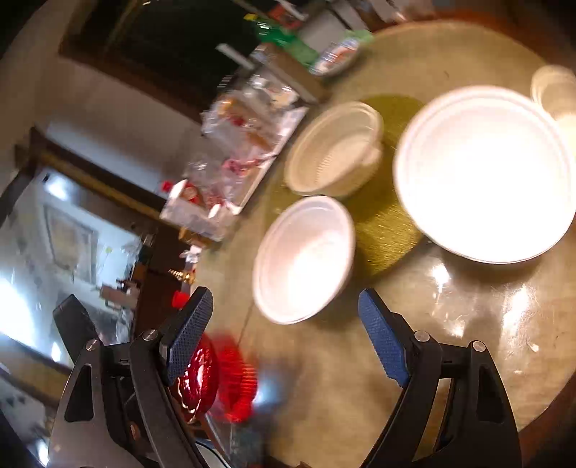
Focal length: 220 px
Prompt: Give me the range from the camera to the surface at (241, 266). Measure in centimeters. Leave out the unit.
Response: 44.5

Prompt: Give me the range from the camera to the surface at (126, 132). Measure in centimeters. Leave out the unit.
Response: 132.1

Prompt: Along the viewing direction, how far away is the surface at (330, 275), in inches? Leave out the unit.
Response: 9.0

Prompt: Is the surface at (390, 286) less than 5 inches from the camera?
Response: No.

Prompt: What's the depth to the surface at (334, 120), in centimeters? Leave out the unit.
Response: 28.1

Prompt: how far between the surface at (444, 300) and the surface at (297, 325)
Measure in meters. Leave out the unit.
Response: 0.185

